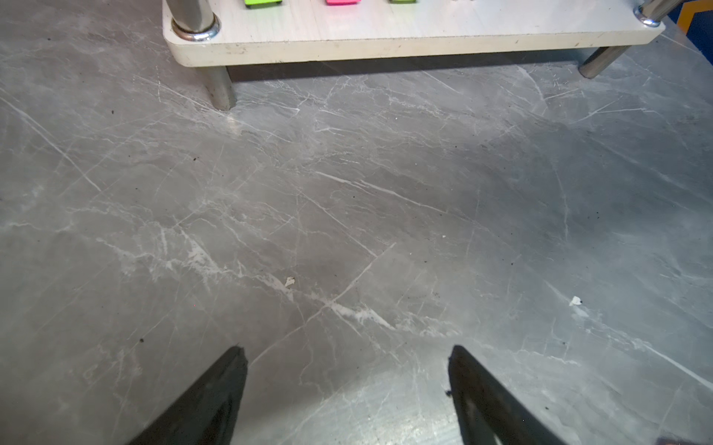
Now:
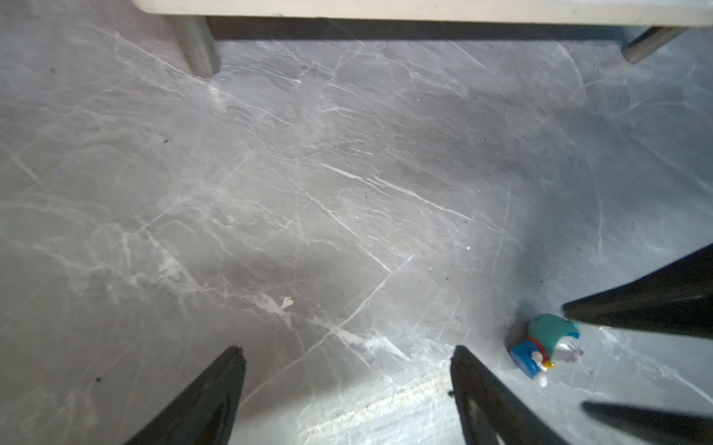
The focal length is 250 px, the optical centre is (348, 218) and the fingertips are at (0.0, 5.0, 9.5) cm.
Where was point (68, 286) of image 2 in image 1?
[120, 269]
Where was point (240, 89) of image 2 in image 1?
[251, 118]
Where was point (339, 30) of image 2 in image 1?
[329, 69]
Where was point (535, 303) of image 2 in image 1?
[507, 283]
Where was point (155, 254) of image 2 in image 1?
[186, 244]
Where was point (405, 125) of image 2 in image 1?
[386, 139]
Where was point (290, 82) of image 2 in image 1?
[291, 110]
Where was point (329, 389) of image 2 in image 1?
[325, 352]
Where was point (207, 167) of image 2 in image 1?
[226, 177]
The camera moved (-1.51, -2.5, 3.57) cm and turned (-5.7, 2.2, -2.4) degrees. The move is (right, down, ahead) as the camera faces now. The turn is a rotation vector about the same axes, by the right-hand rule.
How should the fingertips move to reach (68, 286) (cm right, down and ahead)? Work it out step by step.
Match in image 1: (120, 269)
Lens distortion: small
Without the rotation = (120, 269) rotated by (5.7, -2.2, 2.4) degrees = (104, 235)
Shift in y = 235 - 286 = -51 px
Pixels from centre = 235 - 218 = 17 px
Depth = (focal length * move down - pixels from centre * move ahead) / shift = (250 * (-2.5) - 17 * 3.57) / (-51) = (-625 - 60.69) / (-51) = -685.69 / (-51) = 13.4 cm
Right of the camera: about -15.1 cm
Down from the camera: about 3.5 cm
From the fingertips = (right, down, depth) - fingertips = (-15.1, 3.5, 13.4) - (0.0, 5.0, 9.5) = (-15.1, -1.5, 3.9) cm
Between the fingers? no
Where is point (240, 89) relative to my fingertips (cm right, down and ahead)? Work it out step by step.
Match in image 1: (251, 118)
Lens distortion: small
Without the rotation = (251, 118) rotated by (5.7, -2.2, 2.4) degrees = (240, 81)
Shift in y = 81 - 89 = -8 px, too small to triangulate
Depth: about 18.2 cm
Right of the camera: about -7.9 cm
Down from the camera: about -8.8 cm
From the fingertips = (right, down, depth) - fingertips = (-7.9, -8.8, 18.2) - (0.0, 5.0, 9.5) = (-7.9, -13.8, 8.7) cm
Between the fingers? no
